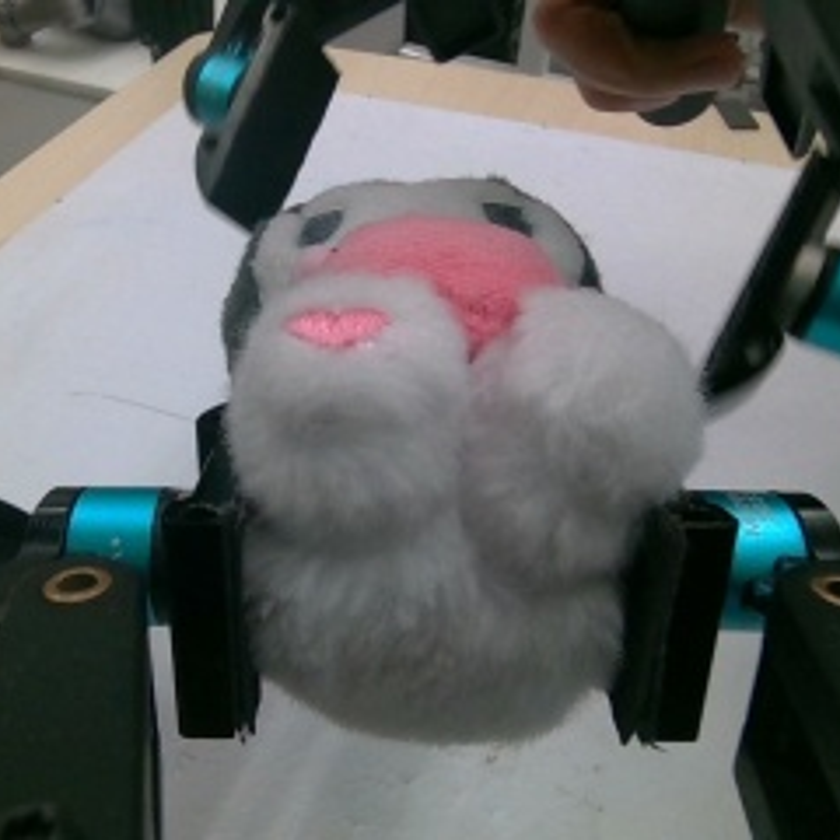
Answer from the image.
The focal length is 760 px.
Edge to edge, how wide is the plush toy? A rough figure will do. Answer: Best guess: 44 mm.
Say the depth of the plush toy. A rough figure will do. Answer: 67 mm, roughly.
